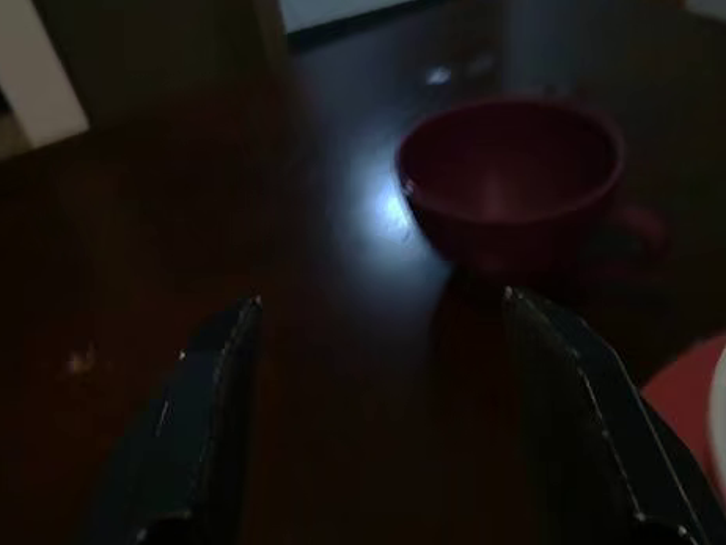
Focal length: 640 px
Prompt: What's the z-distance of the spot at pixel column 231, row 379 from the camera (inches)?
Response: 3.2 inches.

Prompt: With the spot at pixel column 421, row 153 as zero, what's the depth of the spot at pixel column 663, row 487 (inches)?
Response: -9.0 inches.

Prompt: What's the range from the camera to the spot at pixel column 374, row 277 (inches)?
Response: 12.3 inches.

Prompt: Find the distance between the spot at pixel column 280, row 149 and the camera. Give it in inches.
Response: 16.3 inches.

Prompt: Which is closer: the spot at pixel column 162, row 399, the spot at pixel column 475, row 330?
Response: The spot at pixel column 162, row 399.

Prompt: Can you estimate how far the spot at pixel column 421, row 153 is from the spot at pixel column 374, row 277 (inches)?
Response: 2.5 inches.

